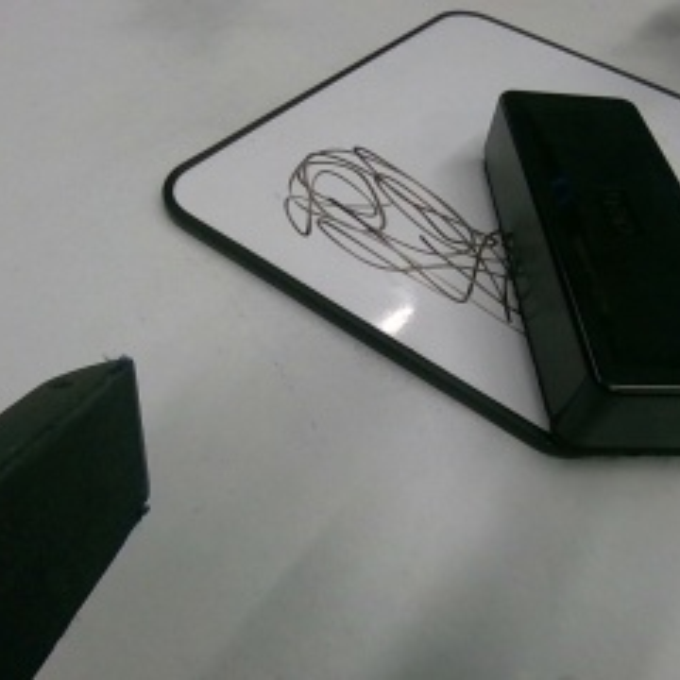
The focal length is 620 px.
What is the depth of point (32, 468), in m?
0.065
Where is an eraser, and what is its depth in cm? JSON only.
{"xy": [616, 267], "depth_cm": 15.6}
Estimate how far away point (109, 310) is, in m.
0.172
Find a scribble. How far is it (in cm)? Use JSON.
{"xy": [398, 219], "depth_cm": 20.5}
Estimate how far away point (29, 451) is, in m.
0.065
